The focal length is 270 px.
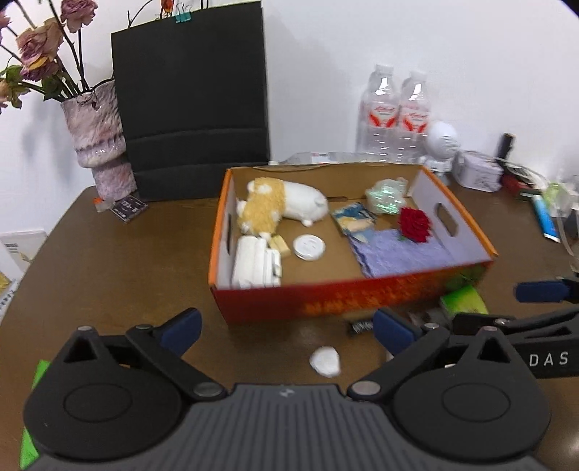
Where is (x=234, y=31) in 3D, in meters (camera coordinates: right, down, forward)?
(-0.077, -0.296, 0.285)

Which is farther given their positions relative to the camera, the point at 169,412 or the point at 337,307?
the point at 337,307

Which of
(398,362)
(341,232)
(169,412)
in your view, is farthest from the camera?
(341,232)

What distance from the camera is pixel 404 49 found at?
37.7cm

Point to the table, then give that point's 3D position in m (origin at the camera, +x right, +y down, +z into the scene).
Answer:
[109, 261], at (-0.280, 0.027, 0.352)

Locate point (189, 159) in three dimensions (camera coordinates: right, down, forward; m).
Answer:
(-0.167, -0.142, 0.416)

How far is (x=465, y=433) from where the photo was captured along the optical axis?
0.037 m

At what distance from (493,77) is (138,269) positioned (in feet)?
2.554

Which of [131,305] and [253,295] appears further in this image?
[131,305]

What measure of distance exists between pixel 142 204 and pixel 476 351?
0.520 m

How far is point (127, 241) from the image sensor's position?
1.258ft

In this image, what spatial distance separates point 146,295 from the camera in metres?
0.311

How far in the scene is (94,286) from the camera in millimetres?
316

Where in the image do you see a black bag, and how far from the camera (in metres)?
(192,98), 0.349 metres

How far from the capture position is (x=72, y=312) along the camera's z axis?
281 millimetres

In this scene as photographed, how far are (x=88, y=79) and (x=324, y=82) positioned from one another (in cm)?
49.6

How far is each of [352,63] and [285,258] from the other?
1.229 feet

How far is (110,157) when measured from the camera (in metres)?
0.397

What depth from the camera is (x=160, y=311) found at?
0.963 ft
